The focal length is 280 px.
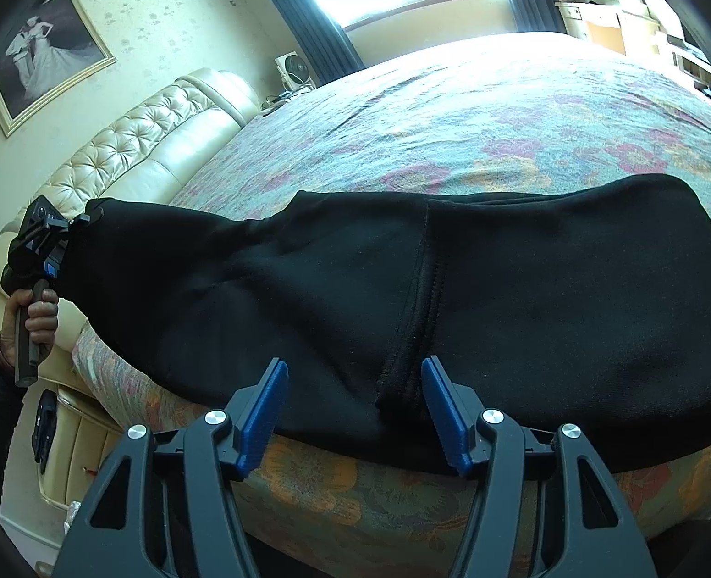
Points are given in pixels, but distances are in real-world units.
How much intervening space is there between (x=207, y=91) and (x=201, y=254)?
5.159 ft

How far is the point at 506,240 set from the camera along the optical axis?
14.0cm

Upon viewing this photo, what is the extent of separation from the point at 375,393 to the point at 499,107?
39.5 centimetres

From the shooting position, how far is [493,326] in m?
0.123

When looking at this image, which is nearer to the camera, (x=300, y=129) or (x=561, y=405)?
(x=561, y=405)

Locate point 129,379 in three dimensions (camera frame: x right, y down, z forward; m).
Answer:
(-0.323, 0.129, 0.290)

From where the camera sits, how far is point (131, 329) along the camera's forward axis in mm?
224

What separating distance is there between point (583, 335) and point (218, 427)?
0.146 m

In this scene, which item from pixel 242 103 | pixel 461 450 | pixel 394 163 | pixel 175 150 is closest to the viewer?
pixel 461 450

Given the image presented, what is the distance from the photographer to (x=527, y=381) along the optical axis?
9.9cm

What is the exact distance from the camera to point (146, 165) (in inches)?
35.01

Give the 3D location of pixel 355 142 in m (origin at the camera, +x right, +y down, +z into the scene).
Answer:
(0.001, -0.226, 0.397)

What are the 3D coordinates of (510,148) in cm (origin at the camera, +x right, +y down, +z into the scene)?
(15.7, -14.2, 22.8)

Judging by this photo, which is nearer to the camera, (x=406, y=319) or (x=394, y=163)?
(x=406, y=319)

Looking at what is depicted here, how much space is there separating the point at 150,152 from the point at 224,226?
3.756ft

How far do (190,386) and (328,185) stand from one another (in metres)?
0.266

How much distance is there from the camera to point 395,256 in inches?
7.37

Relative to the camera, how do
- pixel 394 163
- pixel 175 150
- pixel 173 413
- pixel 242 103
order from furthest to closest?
1. pixel 242 103
2. pixel 175 150
3. pixel 394 163
4. pixel 173 413

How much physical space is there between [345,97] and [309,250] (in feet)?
2.287

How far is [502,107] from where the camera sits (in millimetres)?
293

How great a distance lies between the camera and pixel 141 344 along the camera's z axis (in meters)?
0.230

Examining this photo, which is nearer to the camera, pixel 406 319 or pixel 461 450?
pixel 461 450

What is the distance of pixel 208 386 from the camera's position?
0.188 meters
